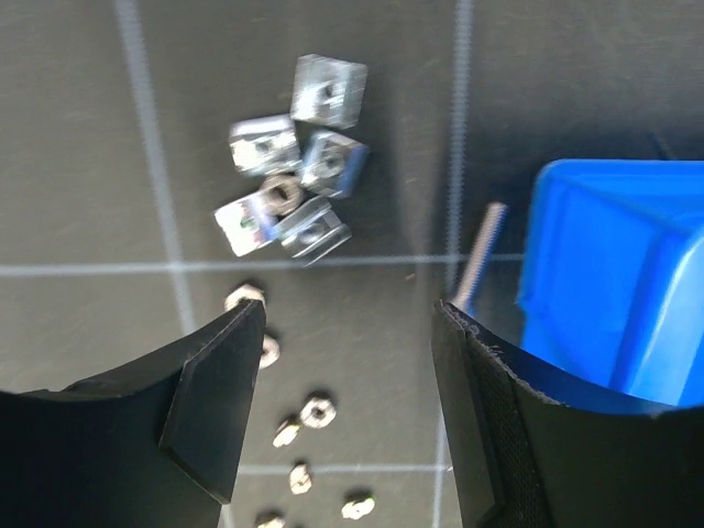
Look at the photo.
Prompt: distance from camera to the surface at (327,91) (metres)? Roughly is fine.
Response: 0.14

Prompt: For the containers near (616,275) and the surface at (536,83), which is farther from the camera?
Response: surface at (536,83)

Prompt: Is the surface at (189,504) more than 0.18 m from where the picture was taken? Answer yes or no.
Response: no

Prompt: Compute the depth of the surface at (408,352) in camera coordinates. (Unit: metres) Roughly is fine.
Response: 0.18

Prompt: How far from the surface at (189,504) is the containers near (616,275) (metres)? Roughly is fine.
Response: 0.11

